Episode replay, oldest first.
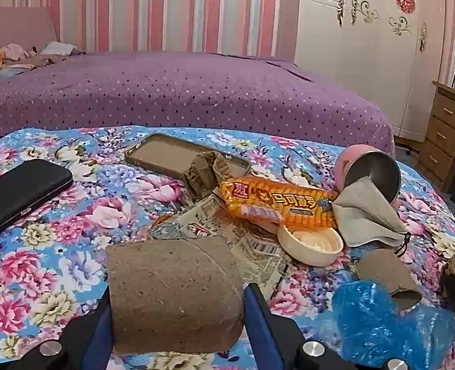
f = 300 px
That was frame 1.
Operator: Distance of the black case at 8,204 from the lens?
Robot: It's 23.4 cm away.
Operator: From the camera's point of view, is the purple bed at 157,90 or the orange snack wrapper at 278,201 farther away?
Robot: The purple bed is further away.
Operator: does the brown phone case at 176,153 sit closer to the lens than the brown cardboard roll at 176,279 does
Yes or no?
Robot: No.
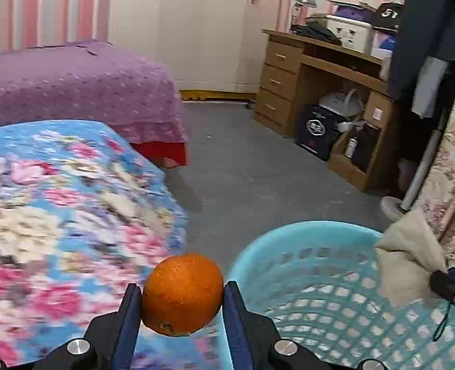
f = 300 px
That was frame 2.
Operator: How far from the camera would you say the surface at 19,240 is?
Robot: 17.9 cm or so.
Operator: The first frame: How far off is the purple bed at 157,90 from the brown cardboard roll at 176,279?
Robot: It's about 91.6 cm.
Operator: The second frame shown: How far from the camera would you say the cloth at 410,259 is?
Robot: About 20.7 cm from the camera.
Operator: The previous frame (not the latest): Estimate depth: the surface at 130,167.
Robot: Roughly 34.4 cm from the viewpoint.
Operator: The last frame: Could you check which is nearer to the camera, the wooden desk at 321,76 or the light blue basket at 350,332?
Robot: the light blue basket
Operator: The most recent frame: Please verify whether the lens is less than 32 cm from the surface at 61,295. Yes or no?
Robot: Yes.
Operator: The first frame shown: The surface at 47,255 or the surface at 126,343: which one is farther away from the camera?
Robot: The farther one is the surface at 47,255.
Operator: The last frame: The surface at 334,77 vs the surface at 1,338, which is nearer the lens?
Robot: That would be the surface at 1,338.
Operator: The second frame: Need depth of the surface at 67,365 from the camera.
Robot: About 5.6 cm from the camera.
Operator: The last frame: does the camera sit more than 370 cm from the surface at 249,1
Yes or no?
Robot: No.
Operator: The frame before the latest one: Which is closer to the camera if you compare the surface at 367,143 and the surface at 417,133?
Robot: Closer: the surface at 367,143
